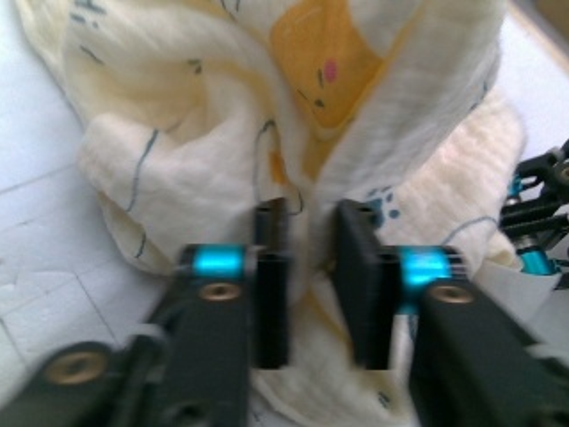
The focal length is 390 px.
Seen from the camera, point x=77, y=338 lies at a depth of 9.7 centimetres.
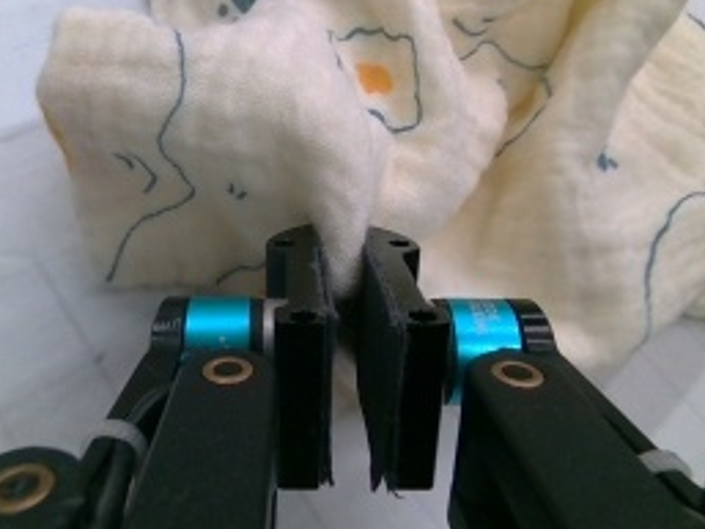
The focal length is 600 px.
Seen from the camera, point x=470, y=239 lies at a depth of 13.2 centimetres.
